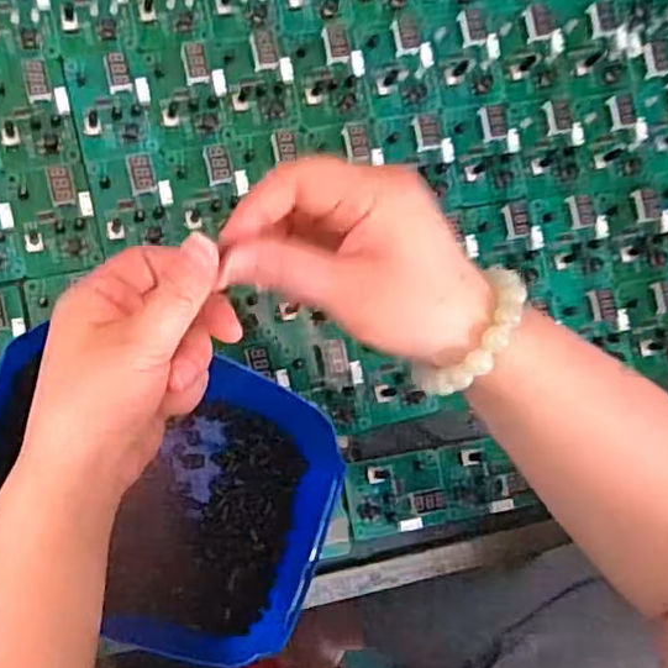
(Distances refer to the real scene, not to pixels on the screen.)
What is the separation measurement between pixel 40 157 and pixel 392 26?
0.878ft

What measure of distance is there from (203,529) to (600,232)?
36.8 cm

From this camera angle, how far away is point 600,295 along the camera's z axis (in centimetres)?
58.5

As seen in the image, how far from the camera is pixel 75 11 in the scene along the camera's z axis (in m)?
0.483

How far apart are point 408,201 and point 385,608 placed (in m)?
0.405

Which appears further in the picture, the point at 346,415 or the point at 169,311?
the point at 346,415

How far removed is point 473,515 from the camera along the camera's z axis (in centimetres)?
52.2

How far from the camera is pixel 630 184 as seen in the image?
1.988 ft

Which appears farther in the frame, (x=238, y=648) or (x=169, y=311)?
(x=238, y=648)

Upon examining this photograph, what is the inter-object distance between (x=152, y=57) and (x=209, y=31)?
0.144ft

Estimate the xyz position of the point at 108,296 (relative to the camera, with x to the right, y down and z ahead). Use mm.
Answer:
(-102, -16, 314)

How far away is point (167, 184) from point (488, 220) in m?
0.235

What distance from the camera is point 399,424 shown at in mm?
520

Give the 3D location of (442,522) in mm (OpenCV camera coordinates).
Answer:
(71, 135, 514)

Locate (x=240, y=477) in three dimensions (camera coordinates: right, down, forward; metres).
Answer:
(-0.060, 0.091, 0.440)

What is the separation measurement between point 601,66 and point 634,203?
4.11 inches

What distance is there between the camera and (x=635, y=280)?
23.50 inches

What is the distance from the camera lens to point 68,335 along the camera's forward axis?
0.302m

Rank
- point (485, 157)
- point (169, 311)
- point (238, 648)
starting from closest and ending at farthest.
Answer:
point (169, 311) < point (238, 648) < point (485, 157)

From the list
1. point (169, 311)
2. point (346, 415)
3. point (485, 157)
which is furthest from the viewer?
point (485, 157)

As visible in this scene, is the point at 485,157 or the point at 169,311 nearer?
the point at 169,311

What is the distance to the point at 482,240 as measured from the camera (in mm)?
566

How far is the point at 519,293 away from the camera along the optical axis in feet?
1.127
